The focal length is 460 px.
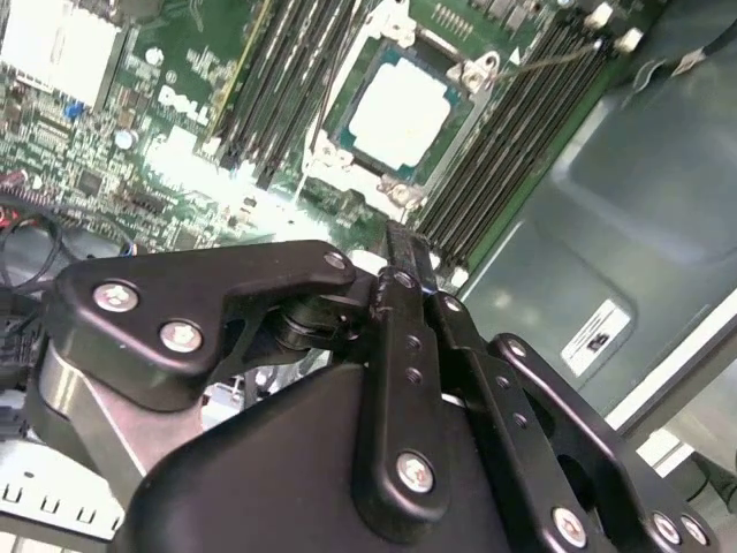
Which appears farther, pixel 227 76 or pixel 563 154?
pixel 563 154

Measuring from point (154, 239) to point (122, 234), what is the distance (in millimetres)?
18

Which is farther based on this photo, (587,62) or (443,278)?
(443,278)

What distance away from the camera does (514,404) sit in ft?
0.290

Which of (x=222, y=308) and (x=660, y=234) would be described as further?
(x=660, y=234)

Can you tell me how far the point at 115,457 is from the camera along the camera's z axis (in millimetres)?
63

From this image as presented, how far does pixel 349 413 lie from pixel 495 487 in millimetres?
27

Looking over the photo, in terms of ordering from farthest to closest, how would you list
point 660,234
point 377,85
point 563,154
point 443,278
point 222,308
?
point 443,278 → point 563,154 → point 377,85 → point 660,234 → point 222,308

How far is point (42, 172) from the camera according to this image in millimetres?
248

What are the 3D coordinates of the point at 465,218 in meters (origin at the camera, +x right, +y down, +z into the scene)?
(0.059, -0.033, 0.272)

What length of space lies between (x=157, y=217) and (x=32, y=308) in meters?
0.078

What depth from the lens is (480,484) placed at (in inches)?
2.95

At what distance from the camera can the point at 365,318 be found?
0.113 metres

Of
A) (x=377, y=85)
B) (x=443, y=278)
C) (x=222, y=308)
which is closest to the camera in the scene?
(x=222, y=308)

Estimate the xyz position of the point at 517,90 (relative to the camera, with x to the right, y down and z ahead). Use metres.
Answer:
(0.081, -0.098, 0.242)

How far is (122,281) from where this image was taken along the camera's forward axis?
73mm

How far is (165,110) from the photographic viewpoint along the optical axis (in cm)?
23.9

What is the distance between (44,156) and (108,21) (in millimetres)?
82

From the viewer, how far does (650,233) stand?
18.1 cm

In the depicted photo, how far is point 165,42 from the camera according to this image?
224 millimetres

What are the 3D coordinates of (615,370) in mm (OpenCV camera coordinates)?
(90, 35, 163)

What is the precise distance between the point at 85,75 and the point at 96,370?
0.215 metres

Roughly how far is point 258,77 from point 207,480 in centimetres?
22.0
